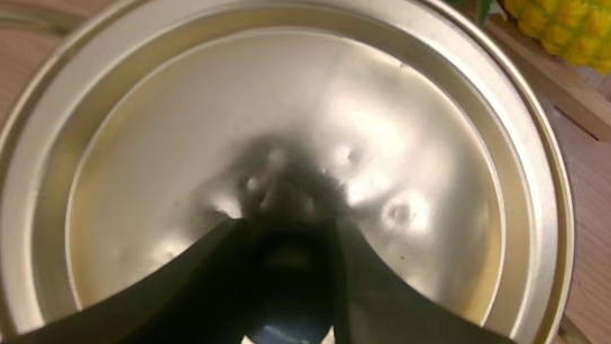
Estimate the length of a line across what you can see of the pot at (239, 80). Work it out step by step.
Real span: about 16.0 cm
Edges: (1, 131), (569, 193)
Apparent span = sqrt((569 - 1)^2 + (193 - 131)^2) = 571 px
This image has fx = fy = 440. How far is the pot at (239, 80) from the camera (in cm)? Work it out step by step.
Distance from the camera = focal length * real span / apparent span = 440 * 16.0 / 571 = 12.3 cm
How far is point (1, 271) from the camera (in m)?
0.12
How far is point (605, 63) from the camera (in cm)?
15.6
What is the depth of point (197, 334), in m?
0.09
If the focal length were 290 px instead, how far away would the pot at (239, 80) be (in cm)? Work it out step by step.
Distance from the camera = focal length * real span / apparent span = 290 * 16.0 / 571 = 8.1 cm
